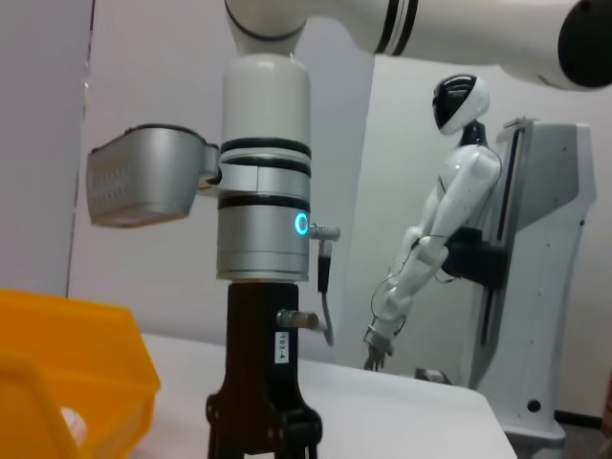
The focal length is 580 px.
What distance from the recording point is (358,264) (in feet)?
9.00

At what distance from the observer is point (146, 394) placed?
1.529ft

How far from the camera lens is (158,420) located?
1.863 feet

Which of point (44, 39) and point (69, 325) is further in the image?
point (44, 39)

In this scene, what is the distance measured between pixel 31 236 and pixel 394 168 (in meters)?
2.07

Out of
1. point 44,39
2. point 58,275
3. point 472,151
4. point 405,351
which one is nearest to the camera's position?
point 44,39

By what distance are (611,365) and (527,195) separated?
1.48 metres

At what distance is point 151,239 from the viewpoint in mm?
857

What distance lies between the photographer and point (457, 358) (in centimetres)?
266.0

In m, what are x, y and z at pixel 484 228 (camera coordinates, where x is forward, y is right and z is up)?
(2.100, 0.662, 0.014)

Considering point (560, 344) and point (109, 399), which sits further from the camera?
point (560, 344)

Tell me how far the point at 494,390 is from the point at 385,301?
1.607 ft

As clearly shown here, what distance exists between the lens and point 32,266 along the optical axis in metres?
0.78

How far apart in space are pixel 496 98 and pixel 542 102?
0.20 meters

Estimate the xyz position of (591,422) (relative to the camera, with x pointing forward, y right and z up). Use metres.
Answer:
(2.956, 1.465, -0.958)

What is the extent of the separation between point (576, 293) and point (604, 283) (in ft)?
0.47

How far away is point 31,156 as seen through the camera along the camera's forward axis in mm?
741

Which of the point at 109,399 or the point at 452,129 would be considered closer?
the point at 109,399

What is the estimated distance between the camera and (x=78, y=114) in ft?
2.75

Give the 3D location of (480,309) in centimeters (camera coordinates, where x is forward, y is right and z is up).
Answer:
(206.6, 63.7, -27.3)

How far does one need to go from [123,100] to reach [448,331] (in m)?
2.14

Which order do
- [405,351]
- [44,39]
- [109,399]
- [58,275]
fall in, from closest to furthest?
[109,399] < [44,39] < [58,275] < [405,351]

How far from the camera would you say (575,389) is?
2.94 m
